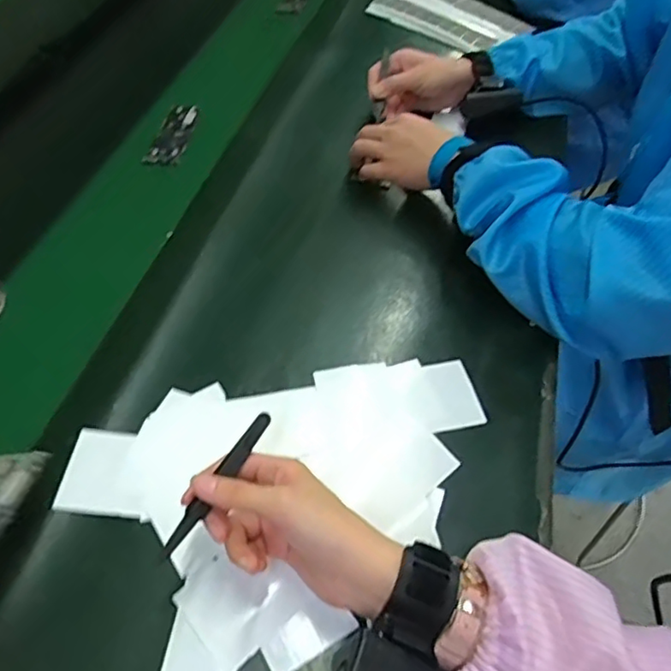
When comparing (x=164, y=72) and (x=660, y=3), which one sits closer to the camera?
(x=660, y=3)

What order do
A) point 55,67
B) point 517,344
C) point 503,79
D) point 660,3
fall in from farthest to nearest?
point 55,67
point 503,79
point 660,3
point 517,344

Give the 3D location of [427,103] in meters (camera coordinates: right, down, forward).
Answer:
(0.111, -0.280, 0.726)

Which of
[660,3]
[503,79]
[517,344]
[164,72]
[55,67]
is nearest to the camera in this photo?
[517,344]

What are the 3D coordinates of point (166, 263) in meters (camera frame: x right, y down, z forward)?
(-0.171, -0.073, 0.606)

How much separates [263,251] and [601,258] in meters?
0.316

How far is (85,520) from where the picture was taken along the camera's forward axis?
423 mm

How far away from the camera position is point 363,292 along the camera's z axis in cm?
58.2

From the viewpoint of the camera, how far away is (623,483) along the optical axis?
81.7 cm

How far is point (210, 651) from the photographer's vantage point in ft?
1.229

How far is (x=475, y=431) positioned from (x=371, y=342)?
0.122 m

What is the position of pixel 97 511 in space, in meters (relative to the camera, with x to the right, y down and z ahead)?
(-0.171, 0.126, 0.430)

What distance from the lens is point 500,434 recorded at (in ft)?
1.570

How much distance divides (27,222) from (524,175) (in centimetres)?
66.6

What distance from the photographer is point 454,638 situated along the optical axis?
0.336 m

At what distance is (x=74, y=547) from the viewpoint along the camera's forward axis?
0.409 meters

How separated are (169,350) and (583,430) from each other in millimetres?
471

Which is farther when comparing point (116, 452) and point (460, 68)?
point (460, 68)

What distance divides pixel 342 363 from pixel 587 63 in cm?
47.2

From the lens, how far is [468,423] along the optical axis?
48.6cm

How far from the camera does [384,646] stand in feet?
1.076

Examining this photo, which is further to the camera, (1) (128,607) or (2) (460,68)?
(2) (460,68)

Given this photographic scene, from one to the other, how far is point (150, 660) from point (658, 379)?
0.558 meters
